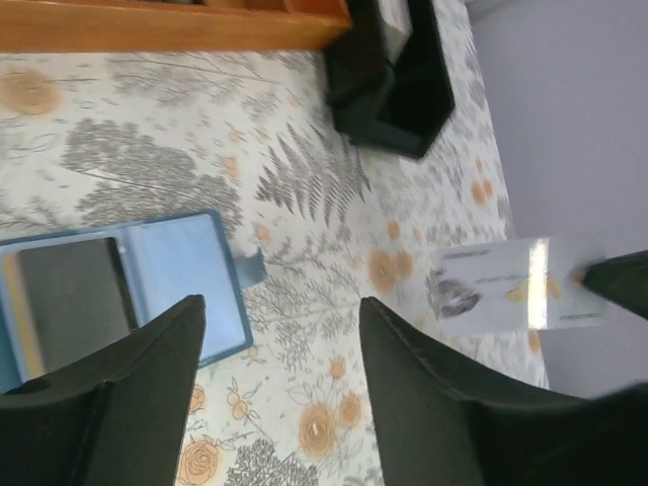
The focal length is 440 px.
Input: how far away is the spot at pixel (521, 86) from the camera in this shot
Output: 0.780 m.
Input: How far away from the viewer does the spot at pixel (286, 160) sit?
Output: 0.384 m.
Input: Camera-to-spot at pixel (179, 436) range?
Output: 0.111 m.
Input: Tell me which of the spot at pixel (62, 293) and the spot at pixel (182, 140) sits nearer to the lens.
Output: The spot at pixel (62, 293).
Input: By how much does the camera's distance to the spot at pixel (320, 189) exceed its distance to the spot at pixel (173, 430)?
Output: 0.305 m.
